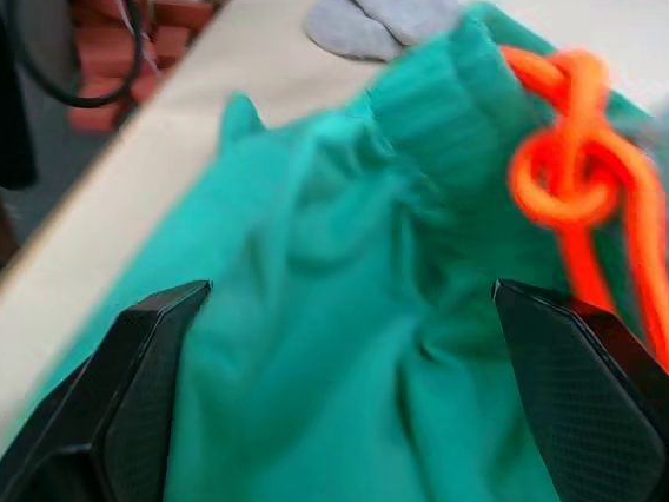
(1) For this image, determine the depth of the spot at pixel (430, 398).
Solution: 112 millimeters
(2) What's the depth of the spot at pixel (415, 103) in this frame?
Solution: 111 millimeters
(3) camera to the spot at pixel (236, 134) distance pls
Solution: 177 millimeters
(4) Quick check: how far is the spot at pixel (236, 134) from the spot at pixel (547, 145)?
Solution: 120 millimeters
